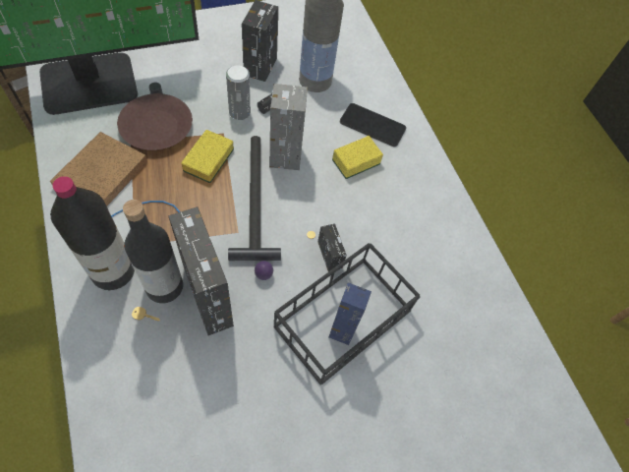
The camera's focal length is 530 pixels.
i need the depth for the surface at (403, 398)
100.8 cm, roughly.

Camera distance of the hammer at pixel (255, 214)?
The depth is 114.8 cm.

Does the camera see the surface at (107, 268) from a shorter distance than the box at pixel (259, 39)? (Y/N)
Y

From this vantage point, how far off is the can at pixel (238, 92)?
It's about 121.9 cm away.

